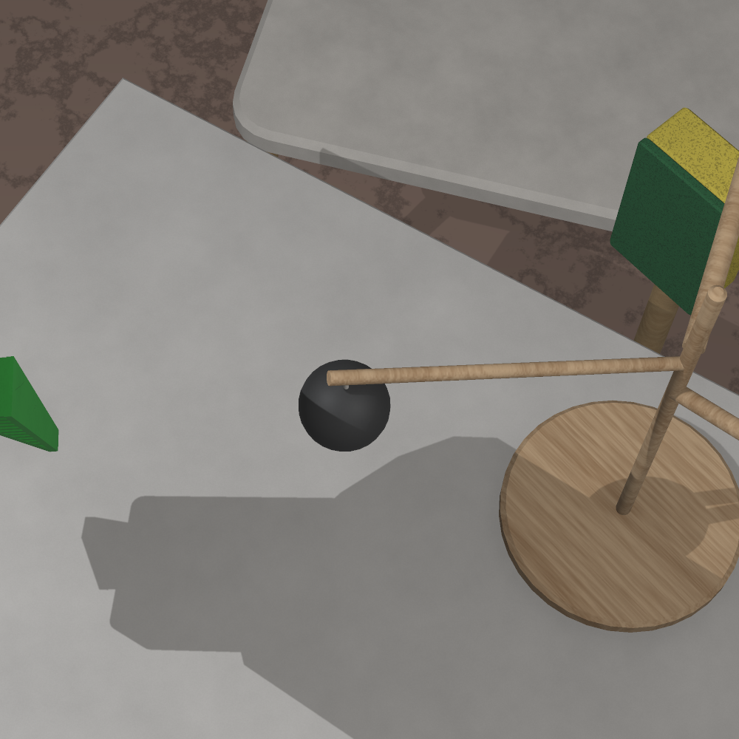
Question: Is the sponge near (676, 205) nearer the camera than the ball near (343, 409), or is it the reverse?
Answer: The ball

Question: Order the point at (737, 290) and the point at (649, 260) by distance to the camera: which is closest?
Answer: The point at (649, 260)

Question: What's the camera's distance to the point at (679, 249) (m)?
Answer: 0.904 meters

Question: The point at (735, 471) is how far from the camera (m)?
Answer: 0.973 meters

Question: Say the depth of the point at (384, 599). I need it in m.
Answer: 0.930 meters

Question: Tell me how far it is between the point at (677, 542) and the sponge near (676, 205). I need it in m.
Answer: 0.196 meters

Question: Camera distance of the point at (734, 135) (m)?
Answer: 1.403 meters

